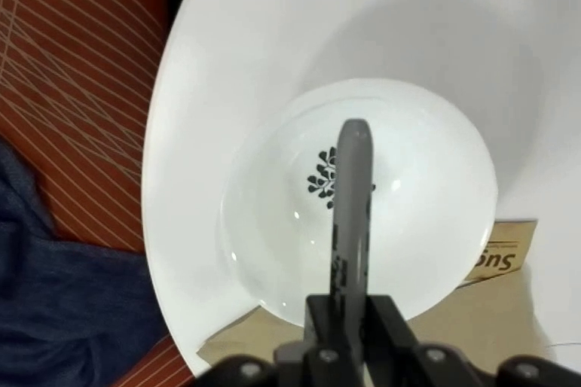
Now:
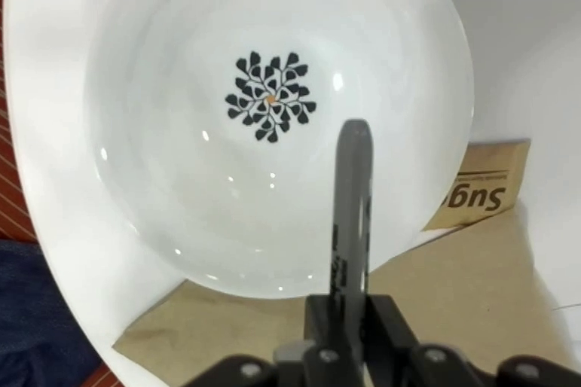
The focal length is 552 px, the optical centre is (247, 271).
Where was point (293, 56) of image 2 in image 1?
hidden
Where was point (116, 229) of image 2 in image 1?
[211, 264]
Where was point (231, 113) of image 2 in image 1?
[310, 188]
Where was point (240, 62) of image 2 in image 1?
[322, 153]
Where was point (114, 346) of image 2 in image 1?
[197, 352]
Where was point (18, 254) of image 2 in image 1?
[87, 255]
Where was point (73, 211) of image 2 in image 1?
[180, 249]
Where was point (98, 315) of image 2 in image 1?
[187, 325]
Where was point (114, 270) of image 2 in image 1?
[205, 294]
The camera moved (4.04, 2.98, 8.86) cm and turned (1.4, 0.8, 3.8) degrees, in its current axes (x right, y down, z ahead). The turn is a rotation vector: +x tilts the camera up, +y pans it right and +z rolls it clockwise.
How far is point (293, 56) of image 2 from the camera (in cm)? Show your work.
Match in image 1: hidden, so can't triangulate
Depth ≈ 25.5 cm
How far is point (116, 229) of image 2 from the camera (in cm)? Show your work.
Match in image 1: (211, 264)
Lens distortion: small
Corrected for the turn = (211, 264) rotated by (-1.4, -0.8, -3.8) degrees = (203, 280)
Shift in x = 203 − 116 = 87 px
Pixels from centre = 203 − 247 = -44 px
Depth = (focal length × move right − pixels from centre × move ahead) ÷ shift = (552 × 4.04 − (-44) × 8.86) ÷ 87 = (2230.08 − (-389.84)) ÷ 87 = 2619.92 ÷ 87 = 30.1 cm
